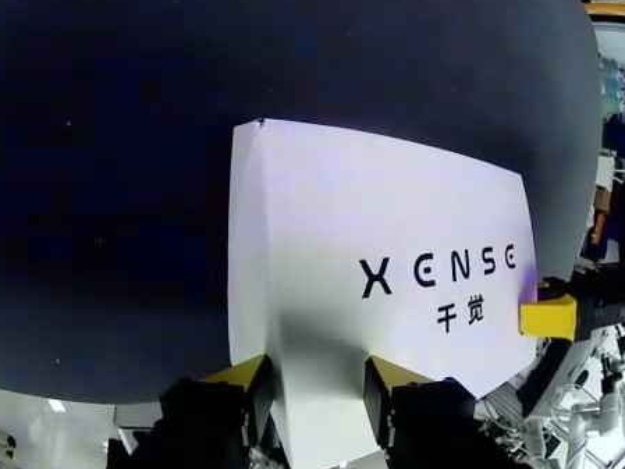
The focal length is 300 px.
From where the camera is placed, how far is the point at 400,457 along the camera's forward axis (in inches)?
2.22

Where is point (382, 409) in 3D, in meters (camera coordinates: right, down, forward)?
(0.020, 0.051, 0.073)

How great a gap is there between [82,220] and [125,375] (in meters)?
0.103

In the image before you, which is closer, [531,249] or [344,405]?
[344,405]

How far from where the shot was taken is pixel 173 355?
157 millimetres

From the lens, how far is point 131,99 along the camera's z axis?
0.112m

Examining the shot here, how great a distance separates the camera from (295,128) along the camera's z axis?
104 mm

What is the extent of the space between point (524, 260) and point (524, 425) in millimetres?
1827

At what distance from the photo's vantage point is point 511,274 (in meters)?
0.151

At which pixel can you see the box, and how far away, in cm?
(345, 274), 10.6 cm

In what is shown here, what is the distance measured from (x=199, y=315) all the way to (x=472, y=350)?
6.05 inches

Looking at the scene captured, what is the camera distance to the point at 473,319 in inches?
5.21

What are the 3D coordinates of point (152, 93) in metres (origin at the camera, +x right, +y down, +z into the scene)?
(-0.077, -0.069, 0.115)

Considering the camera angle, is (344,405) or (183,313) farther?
(183,313)

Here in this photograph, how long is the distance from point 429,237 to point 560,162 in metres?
0.337

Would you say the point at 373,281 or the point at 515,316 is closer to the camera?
the point at 373,281

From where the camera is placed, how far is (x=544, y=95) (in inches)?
9.17

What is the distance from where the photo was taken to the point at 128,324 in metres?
0.141
